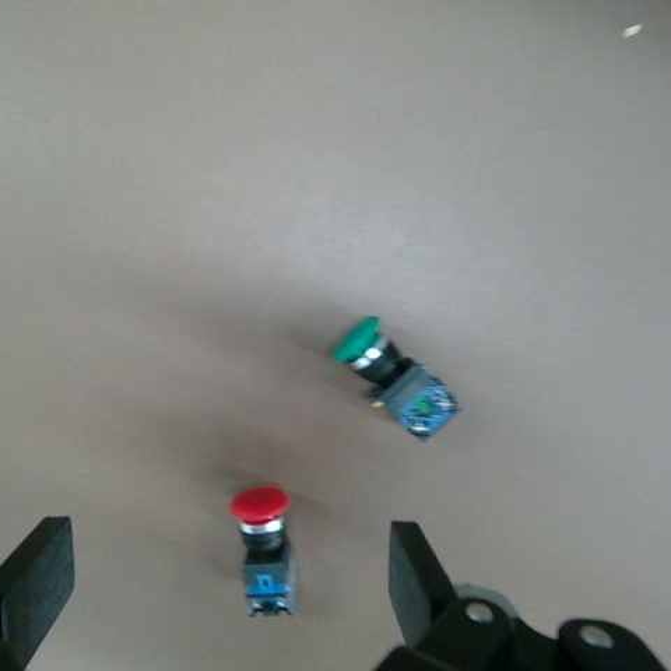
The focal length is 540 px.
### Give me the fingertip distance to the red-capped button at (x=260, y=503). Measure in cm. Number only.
19.2

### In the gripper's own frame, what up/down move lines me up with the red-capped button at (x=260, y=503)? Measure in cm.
down by 6.9

